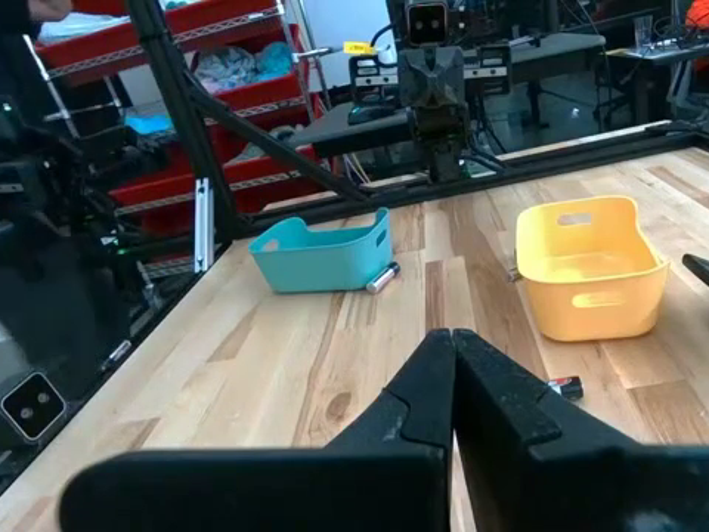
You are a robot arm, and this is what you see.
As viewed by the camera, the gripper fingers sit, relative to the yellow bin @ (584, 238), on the left.
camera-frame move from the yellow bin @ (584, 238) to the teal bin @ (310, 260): 269 millimeters left, 20 millimeters down and 58 millimeters forward
